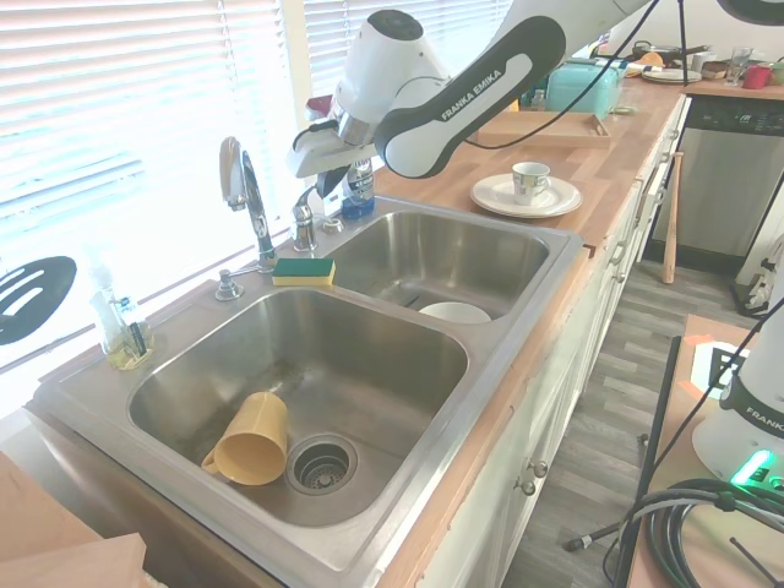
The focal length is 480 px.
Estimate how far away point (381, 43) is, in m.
0.597
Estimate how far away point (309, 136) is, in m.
0.699
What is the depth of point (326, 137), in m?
0.713
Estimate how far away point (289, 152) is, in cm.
72.7
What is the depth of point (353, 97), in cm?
66.4
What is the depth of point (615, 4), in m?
0.487
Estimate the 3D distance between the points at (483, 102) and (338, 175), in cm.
34.7
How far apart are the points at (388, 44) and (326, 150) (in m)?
0.190
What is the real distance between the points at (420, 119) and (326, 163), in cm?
23.0
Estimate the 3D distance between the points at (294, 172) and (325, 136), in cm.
7.2
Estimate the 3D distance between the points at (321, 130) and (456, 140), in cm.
22.0
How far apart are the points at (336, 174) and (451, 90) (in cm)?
32.1
